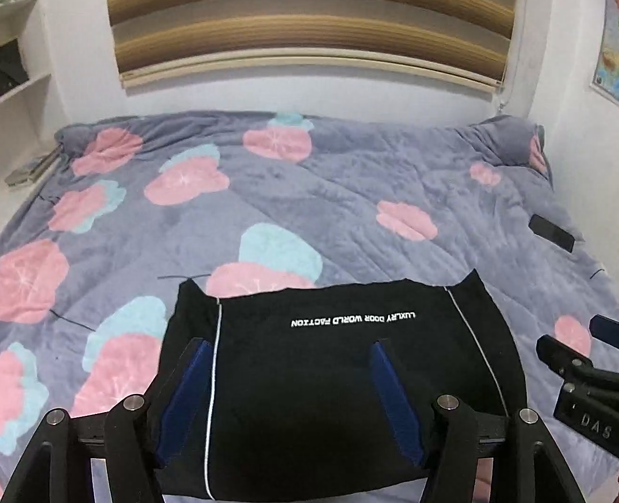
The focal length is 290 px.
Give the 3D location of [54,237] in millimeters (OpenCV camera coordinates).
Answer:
(-678, -47, 565)

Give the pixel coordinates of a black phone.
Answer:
(551, 232)

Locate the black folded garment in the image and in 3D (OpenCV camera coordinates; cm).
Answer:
[338, 383], at (3.6, 15.9, 32.9)

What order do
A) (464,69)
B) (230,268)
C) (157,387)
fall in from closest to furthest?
(157,387) < (230,268) < (464,69)

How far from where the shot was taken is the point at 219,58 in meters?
0.75

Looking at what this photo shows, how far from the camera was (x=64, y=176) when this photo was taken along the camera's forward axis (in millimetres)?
729

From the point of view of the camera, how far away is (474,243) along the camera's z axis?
2.042 feet

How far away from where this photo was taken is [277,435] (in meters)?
0.29

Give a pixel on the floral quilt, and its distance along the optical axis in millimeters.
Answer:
[300,207], 671 millimeters

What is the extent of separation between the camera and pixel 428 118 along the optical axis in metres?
0.97

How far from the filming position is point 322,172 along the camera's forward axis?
2.582 ft

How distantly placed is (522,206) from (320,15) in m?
0.83

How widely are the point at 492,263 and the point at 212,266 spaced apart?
2.001ft

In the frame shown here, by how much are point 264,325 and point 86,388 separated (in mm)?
332

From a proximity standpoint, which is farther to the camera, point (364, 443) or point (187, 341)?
point (187, 341)

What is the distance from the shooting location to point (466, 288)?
0.44 m

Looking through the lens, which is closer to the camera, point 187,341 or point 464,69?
point 187,341

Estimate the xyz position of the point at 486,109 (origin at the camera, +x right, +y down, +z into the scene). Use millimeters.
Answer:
(707, -570, 918)

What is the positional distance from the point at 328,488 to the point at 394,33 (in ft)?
3.56

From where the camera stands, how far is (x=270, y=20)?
67.4cm
